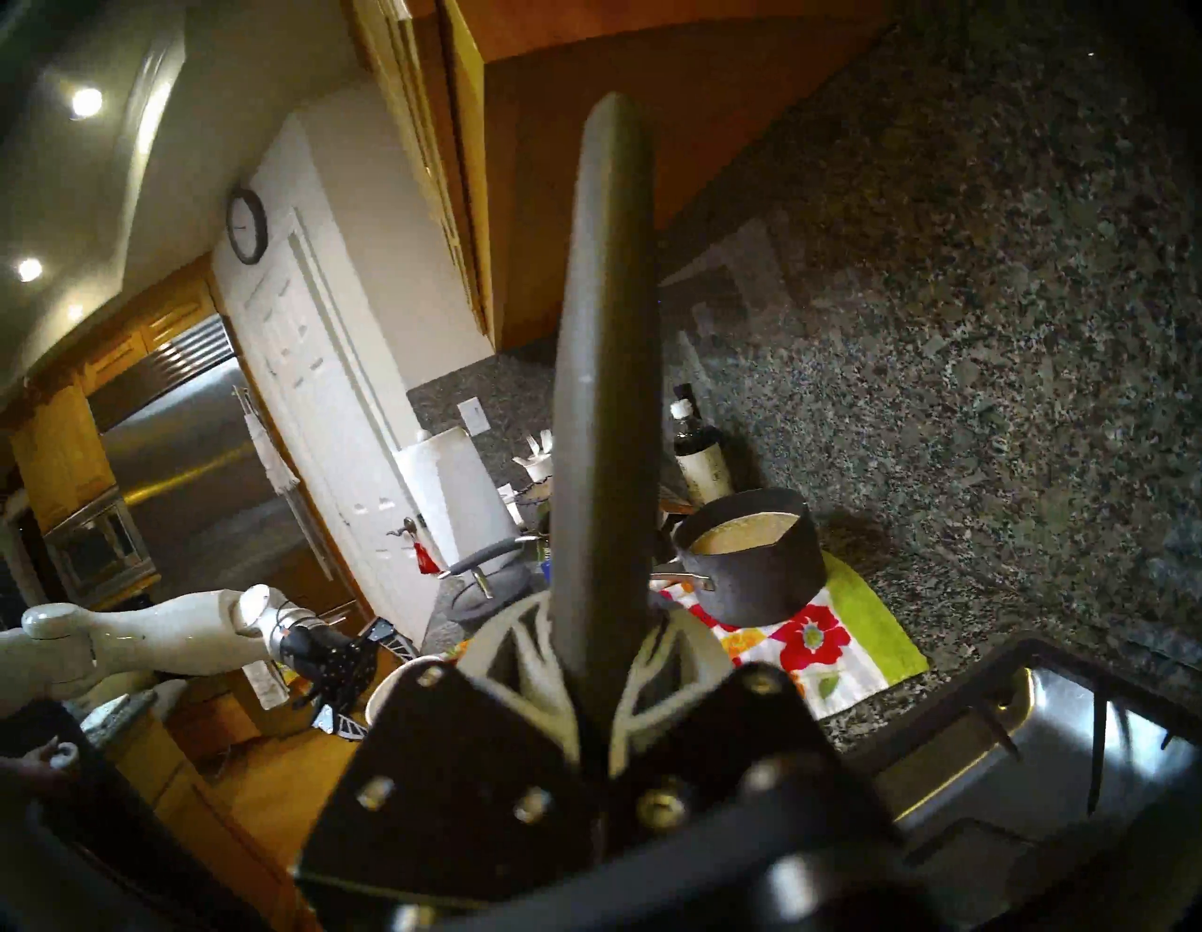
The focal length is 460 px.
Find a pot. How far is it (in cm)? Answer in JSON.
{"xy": [753, 587], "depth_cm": 43.4}
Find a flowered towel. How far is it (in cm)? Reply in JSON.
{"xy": [845, 648], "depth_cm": 37.2}
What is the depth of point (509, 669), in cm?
8.4
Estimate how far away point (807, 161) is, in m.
0.373
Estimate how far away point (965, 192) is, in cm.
25.2
